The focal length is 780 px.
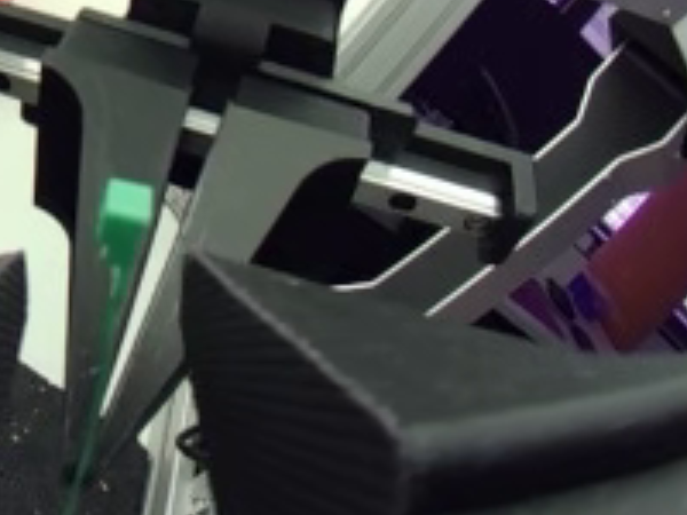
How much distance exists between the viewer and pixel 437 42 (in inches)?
29.54

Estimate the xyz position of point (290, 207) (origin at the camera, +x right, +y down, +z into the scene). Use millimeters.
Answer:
(-11, -10, 159)

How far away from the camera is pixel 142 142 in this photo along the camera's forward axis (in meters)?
0.143

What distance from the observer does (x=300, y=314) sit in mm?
77

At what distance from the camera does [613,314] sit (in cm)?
229.9

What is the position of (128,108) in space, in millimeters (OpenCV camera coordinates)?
(-41, -29, 144)

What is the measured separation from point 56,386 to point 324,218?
35.6 cm

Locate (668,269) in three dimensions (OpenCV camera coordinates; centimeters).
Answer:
(101.8, 9.0, 229.8)

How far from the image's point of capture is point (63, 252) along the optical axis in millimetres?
594

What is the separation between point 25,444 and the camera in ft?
1.361

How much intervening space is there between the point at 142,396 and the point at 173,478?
0.367 m

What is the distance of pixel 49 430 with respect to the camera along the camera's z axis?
0.438 metres

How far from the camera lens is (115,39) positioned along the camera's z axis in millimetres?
157

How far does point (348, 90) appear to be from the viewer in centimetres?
17.2

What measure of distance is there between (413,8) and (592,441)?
2.382ft

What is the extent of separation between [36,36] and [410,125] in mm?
91

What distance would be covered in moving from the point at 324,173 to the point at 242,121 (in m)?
0.020
